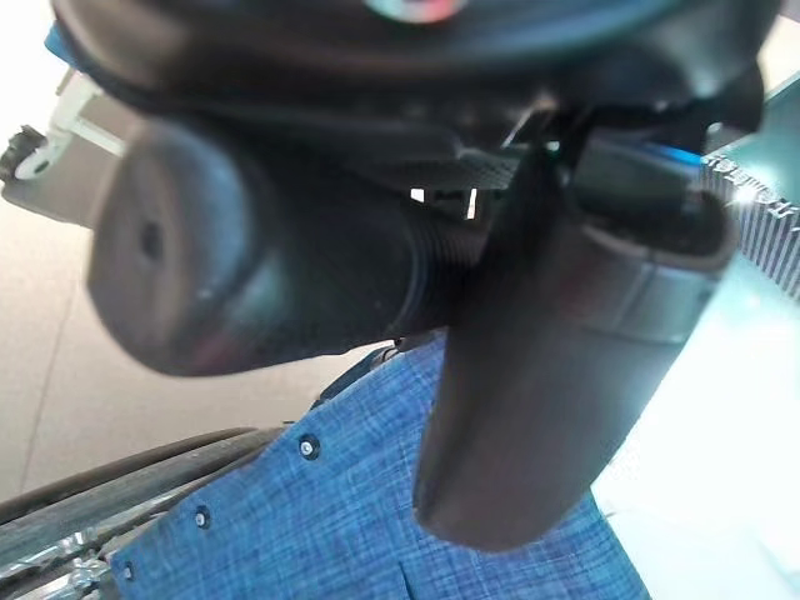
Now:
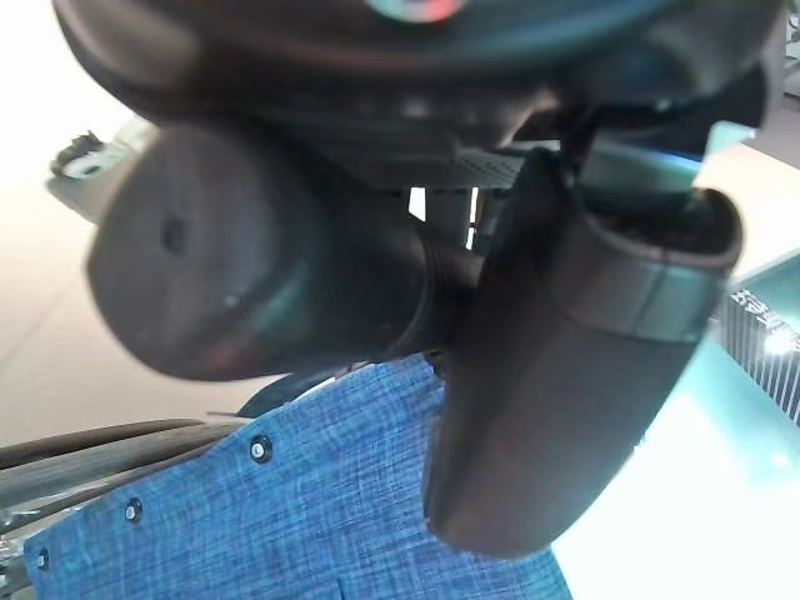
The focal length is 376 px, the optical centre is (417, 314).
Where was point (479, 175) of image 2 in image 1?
on the gripper
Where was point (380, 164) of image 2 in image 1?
on the gripper
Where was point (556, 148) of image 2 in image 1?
on the gripper
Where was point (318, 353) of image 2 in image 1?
on the gripper
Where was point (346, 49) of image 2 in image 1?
on the gripper
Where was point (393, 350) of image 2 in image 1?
on the gripper
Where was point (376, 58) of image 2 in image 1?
on the gripper
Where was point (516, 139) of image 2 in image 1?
on the gripper
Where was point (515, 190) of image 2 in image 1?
on the gripper
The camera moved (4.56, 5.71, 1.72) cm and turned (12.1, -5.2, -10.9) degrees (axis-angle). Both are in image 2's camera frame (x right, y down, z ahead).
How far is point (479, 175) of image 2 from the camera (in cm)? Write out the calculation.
Match in image 1: it moves with the camera, so can't triangulate
Estimated depth ≈ 8.2 cm
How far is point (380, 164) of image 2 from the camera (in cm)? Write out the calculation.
Match in image 1: it moves with the camera, so can't triangulate
Estimated depth ≈ 6.9 cm
